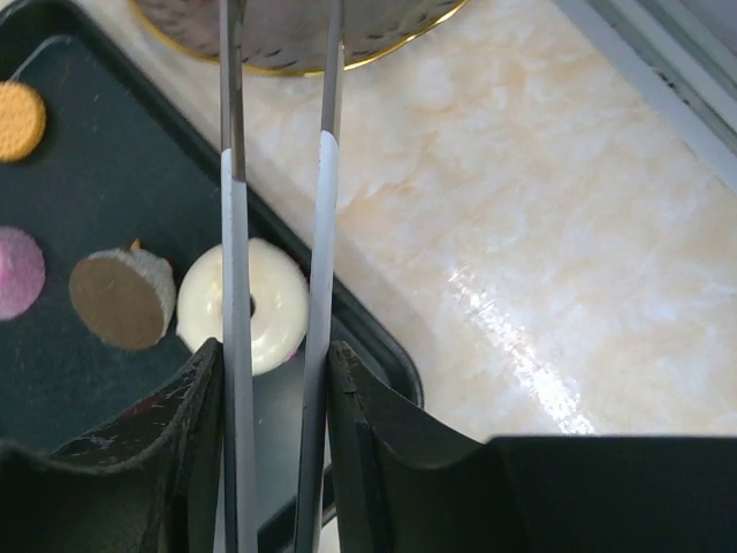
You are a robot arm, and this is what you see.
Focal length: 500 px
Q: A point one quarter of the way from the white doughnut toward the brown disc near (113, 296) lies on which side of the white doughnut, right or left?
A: Left
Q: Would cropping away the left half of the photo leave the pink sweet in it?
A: No
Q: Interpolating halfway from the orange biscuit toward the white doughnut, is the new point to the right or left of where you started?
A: Right
